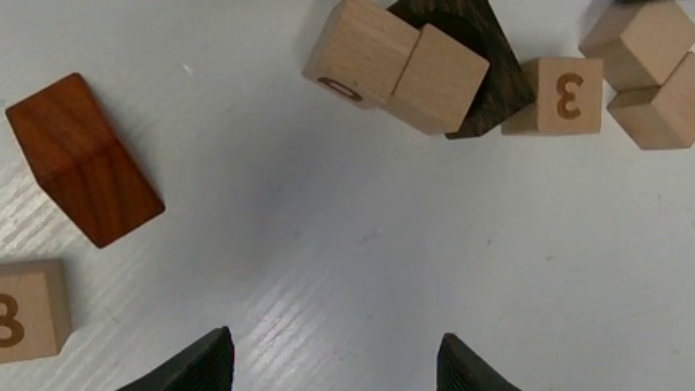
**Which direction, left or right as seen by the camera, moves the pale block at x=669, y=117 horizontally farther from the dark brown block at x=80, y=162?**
right

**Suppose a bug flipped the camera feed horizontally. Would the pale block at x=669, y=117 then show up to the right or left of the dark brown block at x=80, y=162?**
left

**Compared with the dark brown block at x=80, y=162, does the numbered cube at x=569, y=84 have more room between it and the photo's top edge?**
no

